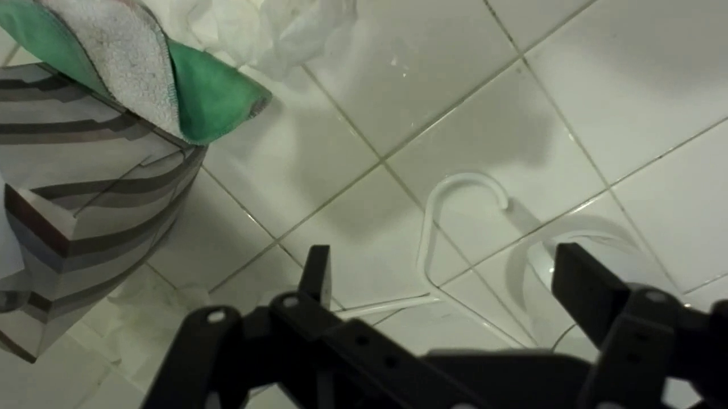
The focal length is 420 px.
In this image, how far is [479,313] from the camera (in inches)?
13.51

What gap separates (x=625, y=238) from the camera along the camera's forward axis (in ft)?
0.98

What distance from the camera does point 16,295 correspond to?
0.685 feet

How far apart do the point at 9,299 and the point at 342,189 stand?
0.653 feet

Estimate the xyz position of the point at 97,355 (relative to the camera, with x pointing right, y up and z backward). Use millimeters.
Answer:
(-267, -147, -414)

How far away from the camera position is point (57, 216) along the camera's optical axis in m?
0.19

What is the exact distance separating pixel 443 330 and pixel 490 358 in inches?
10.76

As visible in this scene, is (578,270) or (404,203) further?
(404,203)

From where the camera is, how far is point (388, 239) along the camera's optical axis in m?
0.32

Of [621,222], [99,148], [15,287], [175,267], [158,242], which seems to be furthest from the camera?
[175,267]

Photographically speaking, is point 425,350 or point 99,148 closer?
point 99,148

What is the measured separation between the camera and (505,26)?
251 millimetres

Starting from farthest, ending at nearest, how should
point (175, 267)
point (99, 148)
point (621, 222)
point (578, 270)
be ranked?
point (175, 267)
point (621, 222)
point (99, 148)
point (578, 270)

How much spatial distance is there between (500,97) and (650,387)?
8.75 inches

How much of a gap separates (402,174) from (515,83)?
0.311ft

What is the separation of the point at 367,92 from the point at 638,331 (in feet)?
0.72

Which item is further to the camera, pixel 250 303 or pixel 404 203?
pixel 250 303

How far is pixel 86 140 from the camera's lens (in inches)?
8.99

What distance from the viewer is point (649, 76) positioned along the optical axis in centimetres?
25.3

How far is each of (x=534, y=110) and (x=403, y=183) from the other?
9.9cm

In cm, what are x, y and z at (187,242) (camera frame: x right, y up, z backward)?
(-14.8, -2.9, -34.7)

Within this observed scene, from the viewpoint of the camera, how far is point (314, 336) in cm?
9.5

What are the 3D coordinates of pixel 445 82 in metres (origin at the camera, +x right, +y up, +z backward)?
(0.050, 0.081, -0.269)
